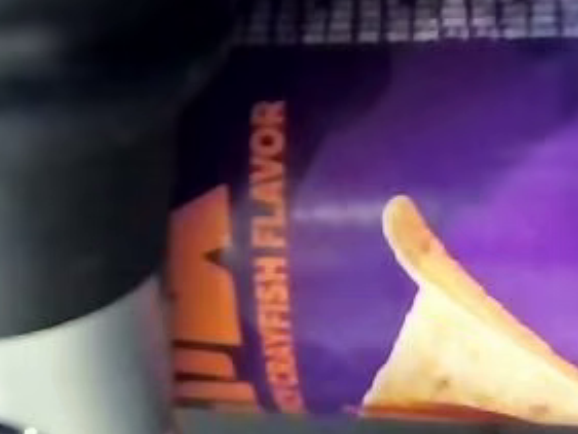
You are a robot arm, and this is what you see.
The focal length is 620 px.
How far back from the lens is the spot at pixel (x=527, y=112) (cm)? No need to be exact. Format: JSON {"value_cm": 7}
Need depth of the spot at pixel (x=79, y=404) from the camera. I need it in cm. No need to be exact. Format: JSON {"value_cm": 7}
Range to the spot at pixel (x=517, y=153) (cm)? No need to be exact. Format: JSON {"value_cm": 7}
